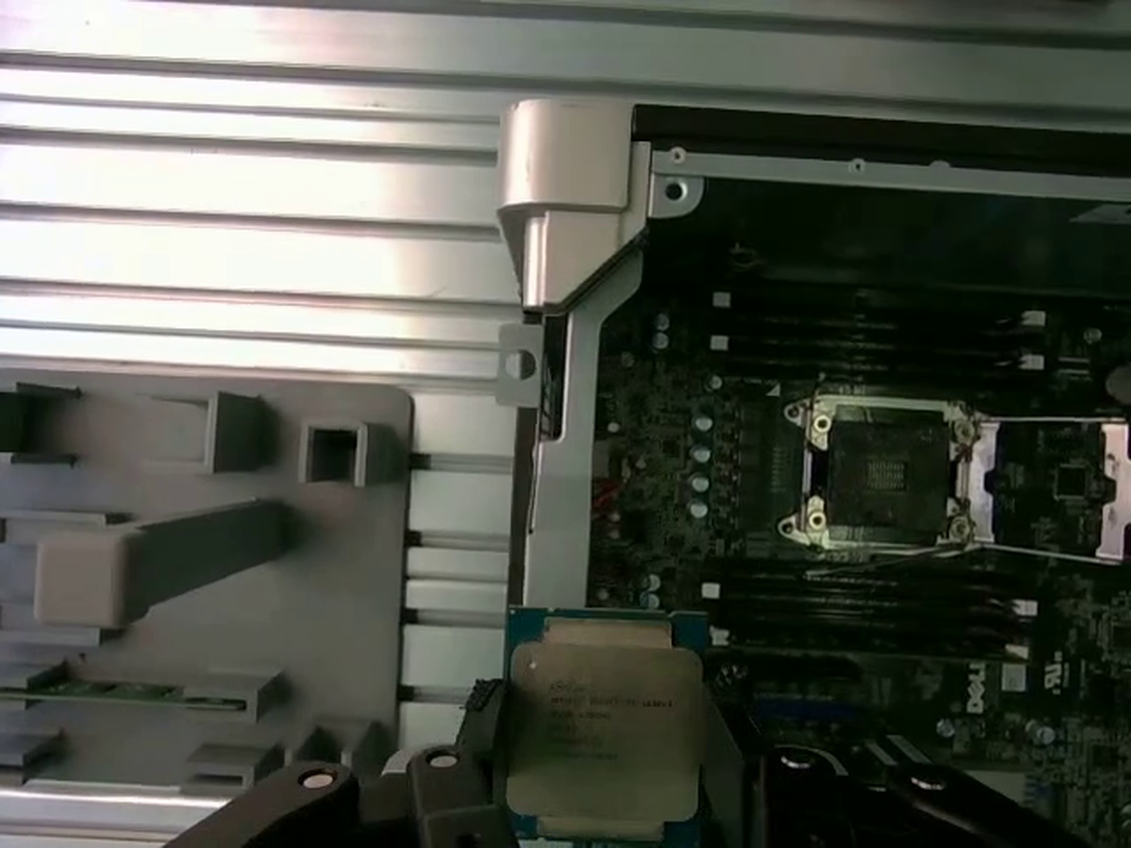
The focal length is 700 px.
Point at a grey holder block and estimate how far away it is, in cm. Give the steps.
Location: (234, 440)
Endpoints: (207, 400), (207, 472)
Apparent size = 472 - 400 = 72 px
Physical size ≈ 3.3 cm
Distance from the camera = focal length * physical size / apparent size = 700 * 3.3 / 72 = 32.1 cm
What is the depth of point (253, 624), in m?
0.353
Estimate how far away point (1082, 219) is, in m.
0.212
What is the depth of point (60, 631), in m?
0.341
